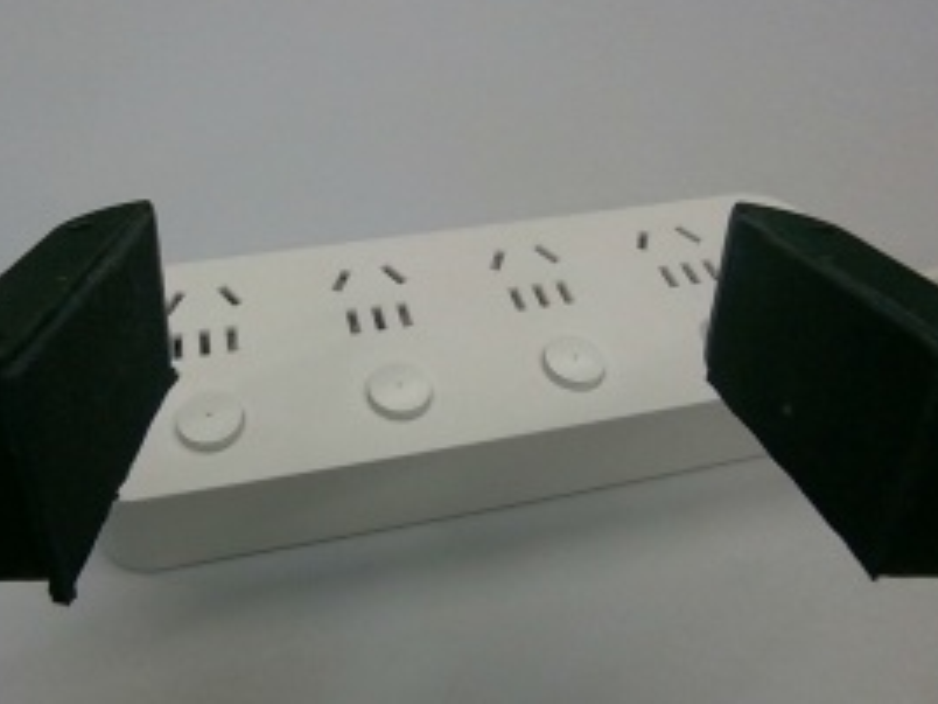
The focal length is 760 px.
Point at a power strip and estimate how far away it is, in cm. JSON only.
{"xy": [446, 373], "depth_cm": 17.8}
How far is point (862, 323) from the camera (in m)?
0.08
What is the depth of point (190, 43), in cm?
35.1
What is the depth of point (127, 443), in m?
0.09
